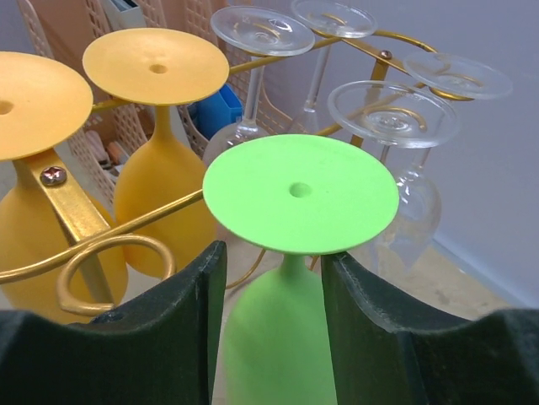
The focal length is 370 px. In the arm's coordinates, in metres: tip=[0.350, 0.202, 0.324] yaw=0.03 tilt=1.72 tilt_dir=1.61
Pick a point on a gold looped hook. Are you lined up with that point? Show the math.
Gold looped hook: at (71, 304)
Going straight down, the gripper lands at: (274, 245)
Offset right in the image ≈ -0.058 m
Offset up in the image ≈ -0.043 m
Image right, in the arm's axes = (cos(yaw), sin(yaw)) = (cos(0.03), sin(0.03)) = (1.000, 0.030)
Image up, in the arm's axes = (-sin(yaw), cos(yaw)) = (-0.030, 1.000)
Move = offset right × image right + offset up × image up = -0.058 × (1.000, 0.030) + (-0.043) × (-0.030, 1.000) = (-0.057, -0.045) m
New position = tip + move = (0.350, 0.202) + (-0.057, -0.045) = (0.293, 0.157) m
Length of the move = √((-0.057)² + (-0.045)²) = 0.073 m
Lined up (within 0.02 m)? 0.073 ≥ 0.02, so no
